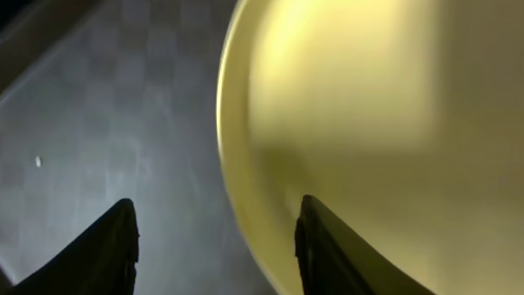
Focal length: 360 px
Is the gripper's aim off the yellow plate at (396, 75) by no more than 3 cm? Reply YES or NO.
NO
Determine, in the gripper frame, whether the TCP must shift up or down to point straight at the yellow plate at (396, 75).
Up.
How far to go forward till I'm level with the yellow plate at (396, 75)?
About 53 mm.
